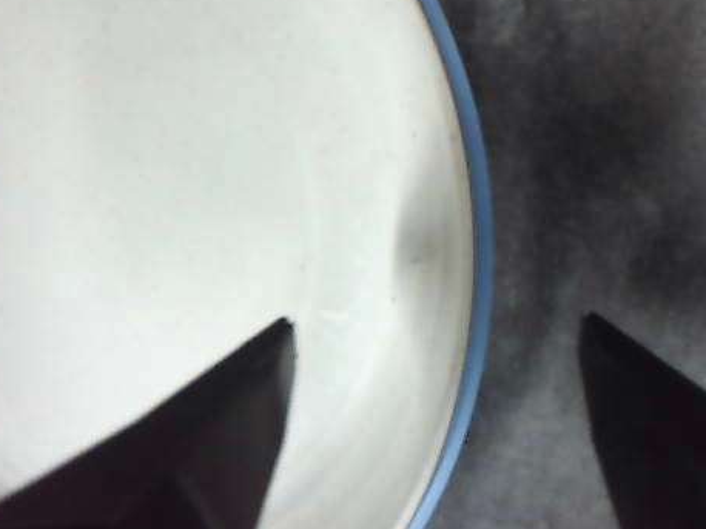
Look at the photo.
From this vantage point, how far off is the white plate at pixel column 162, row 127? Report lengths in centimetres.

16.7 centimeters

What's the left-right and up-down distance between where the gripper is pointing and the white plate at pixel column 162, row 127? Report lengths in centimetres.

6.6 centimeters to the left, then 2.2 centimeters up

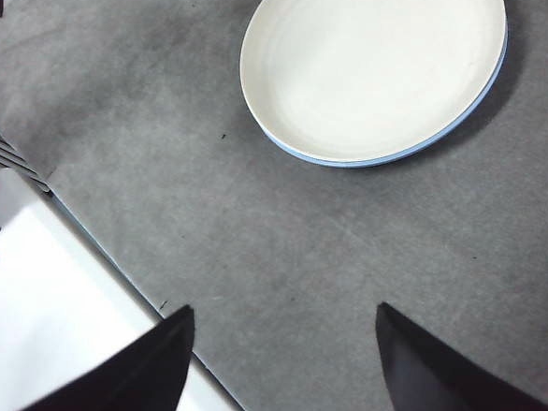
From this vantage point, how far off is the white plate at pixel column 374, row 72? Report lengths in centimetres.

34.3 centimeters

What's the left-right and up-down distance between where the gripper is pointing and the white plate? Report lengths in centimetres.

7.3 centimeters to the right, then 5.7 centimeters up

